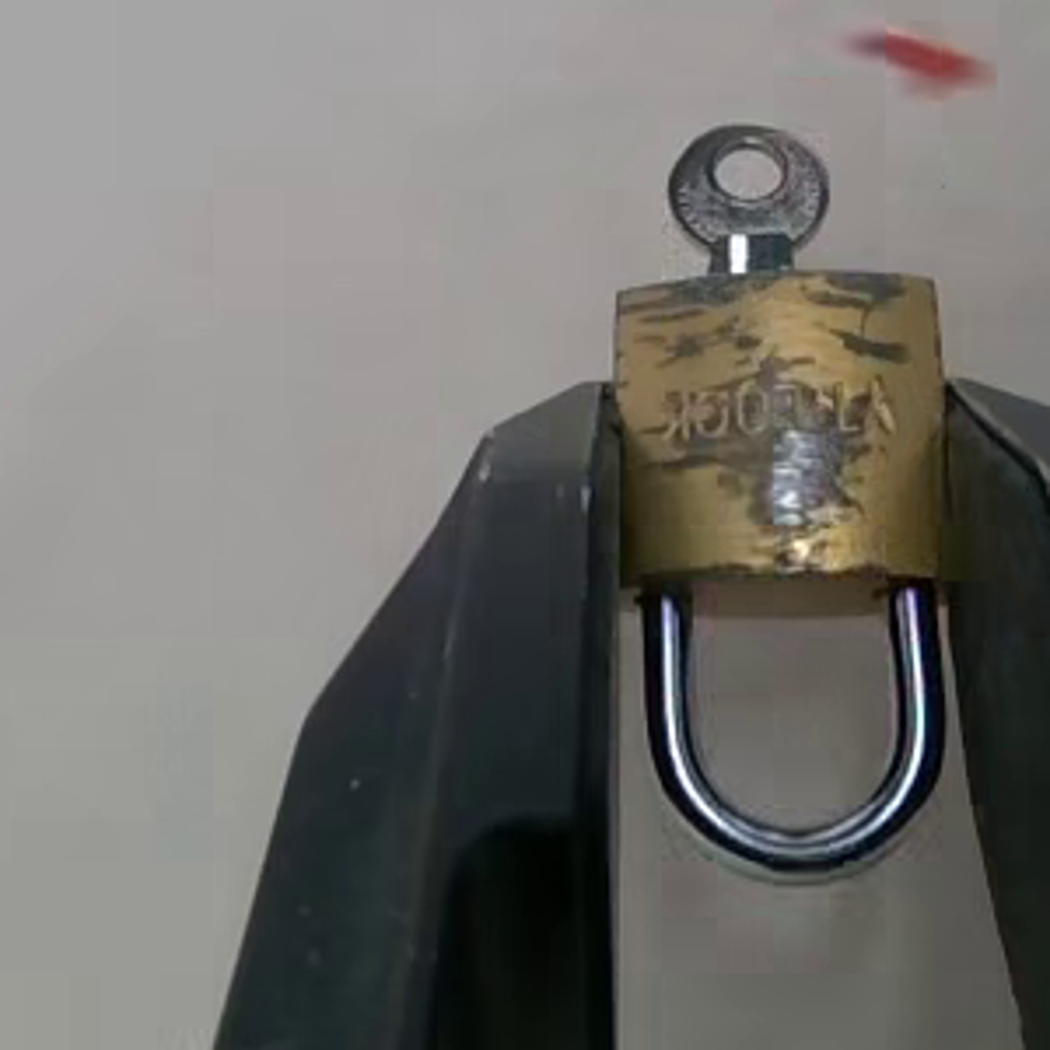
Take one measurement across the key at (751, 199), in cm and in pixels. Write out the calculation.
Real span ≈ 1.3 cm
Edge pixels: (670, 199), (827, 199)
Span in the image = 827 - 670 = 157 px
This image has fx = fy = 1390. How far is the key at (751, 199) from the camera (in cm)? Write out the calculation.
Distance = focal length * real span / span in the image = 1390 * 1.3 / 157 = 11.5 cm
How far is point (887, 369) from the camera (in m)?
0.094
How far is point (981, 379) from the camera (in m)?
0.114
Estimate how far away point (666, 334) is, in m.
0.098
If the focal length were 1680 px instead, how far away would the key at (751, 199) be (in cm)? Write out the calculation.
Distance = focal length * real span / span in the image = 1680 * 1.3 / 157 = 13.9 cm
